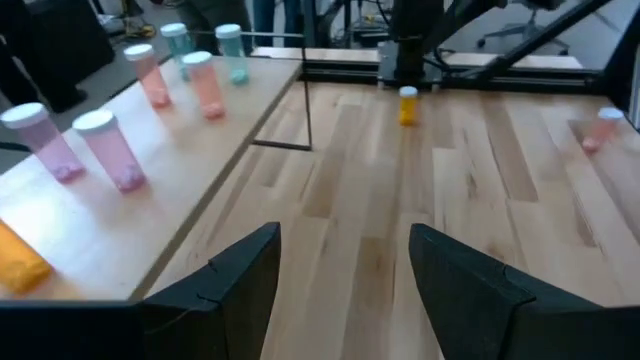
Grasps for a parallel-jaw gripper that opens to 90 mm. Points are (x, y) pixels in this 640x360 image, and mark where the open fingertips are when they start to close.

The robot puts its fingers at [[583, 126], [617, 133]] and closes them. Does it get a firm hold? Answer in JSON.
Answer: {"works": true}

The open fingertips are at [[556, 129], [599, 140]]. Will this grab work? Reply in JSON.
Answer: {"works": false, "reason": "slips"}

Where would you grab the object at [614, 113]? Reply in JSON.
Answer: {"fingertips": [[581, 125], [619, 136]]}

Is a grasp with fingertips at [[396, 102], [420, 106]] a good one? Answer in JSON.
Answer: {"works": true}

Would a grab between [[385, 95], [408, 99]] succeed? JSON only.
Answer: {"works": false, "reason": "misses"}

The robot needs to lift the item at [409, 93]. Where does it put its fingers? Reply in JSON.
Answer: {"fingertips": [[398, 98], [415, 116]]}

